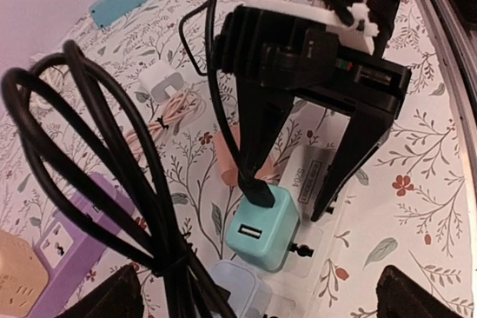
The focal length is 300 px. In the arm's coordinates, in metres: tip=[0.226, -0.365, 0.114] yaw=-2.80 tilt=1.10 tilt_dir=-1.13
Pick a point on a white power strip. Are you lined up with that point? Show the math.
White power strip: pixel (294, 303)
Spot straight below the gripper: (285, 305)
Error right in the picture ≈ 0.005 m
Error up in the picture ≈ 0.001 m
Picture right, in the arm's axes = (cos(yaw), sin(yaw)) = (cos(-2.80), sin(-2.80)) = (-0.942, -0.335)
Picture up, in the arm's axes = (-sin(yaw), cos(yaw)) = (0.335, -0.942)
Move = error right × picture right + error up × picture up = 0.005 × (-0.942, -0.335) + 0.001 × (0.335, -0.942) = (-0.004, -0.003) m
Goal = tip + move = (0.226, -0.365) + (-0.004, -0.003) = (0.222, -0.368) m
Distance to move = √((-0.004)² + (-0.003)²) = 0.005 m
Lined up (within 0.02 m)? 0.005 < 0.02, so yes
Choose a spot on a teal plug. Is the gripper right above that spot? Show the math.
Teal plug: pixel (261, 233)
Spot straight below the gripper: (285, 305)
Error right in the picture ≈ -0.005 m
Error up in the picture ≈ 0.033 m
Picture right, in the arm's axes = (cos(yaw), sin(yaw)) = (cos(-2.80), sin(-2.80)) = (-0.942, -0.335)
Picture up, in the arm's axes = (-sin(yaw), cos(yaw)) = (0.335, -0.942)
Move = error right × picture right + error up × picture up = -0.005 × (-0.942, -0.335) + 0.033 × (0.335, -0.942) = (0.016, -0.029) m
Goal = tip + move = (0.226, -0.365) + (0.016, -0.029) = (0.242, -0.394) m
Distance to move = √(0.016² + (-0.029)²) = 0.033 m
Lined up (within 0.02 m)? 0.033 ≥ 0.02, so no
